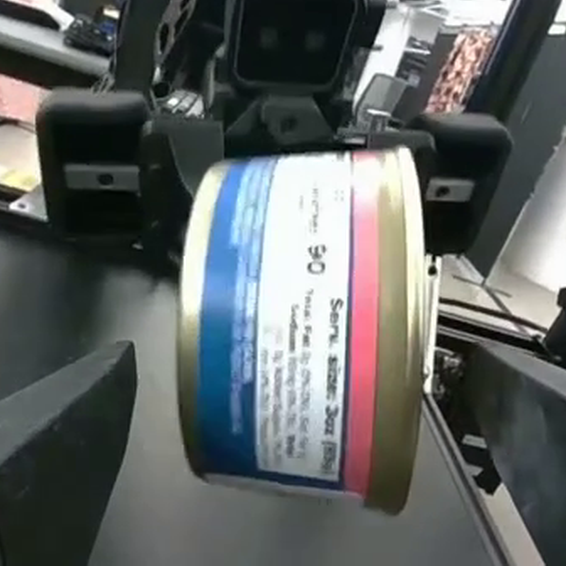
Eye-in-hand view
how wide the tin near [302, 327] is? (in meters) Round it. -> Roughly 0.05 meters.
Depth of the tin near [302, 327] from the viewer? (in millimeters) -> It's 100 millimeters away.
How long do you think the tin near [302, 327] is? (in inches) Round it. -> I'd guess 3 inches.
